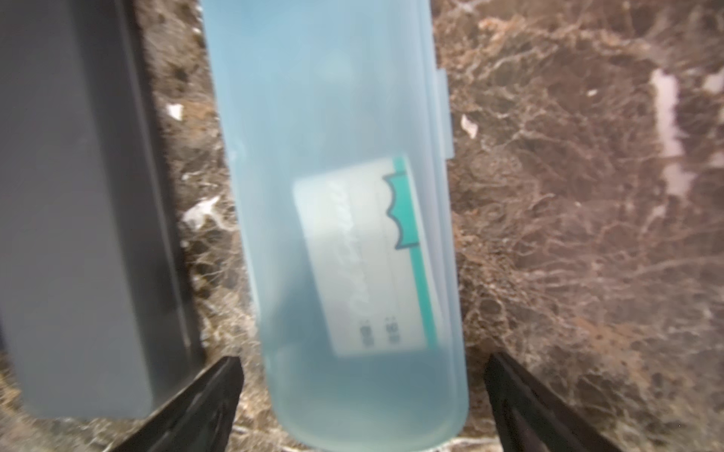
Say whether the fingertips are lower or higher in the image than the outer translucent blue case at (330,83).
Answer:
lower
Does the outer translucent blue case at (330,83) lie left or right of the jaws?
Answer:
left
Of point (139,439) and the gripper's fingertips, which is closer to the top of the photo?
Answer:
the gripper's fingertips
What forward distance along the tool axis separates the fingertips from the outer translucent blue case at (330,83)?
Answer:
~0.048 metres
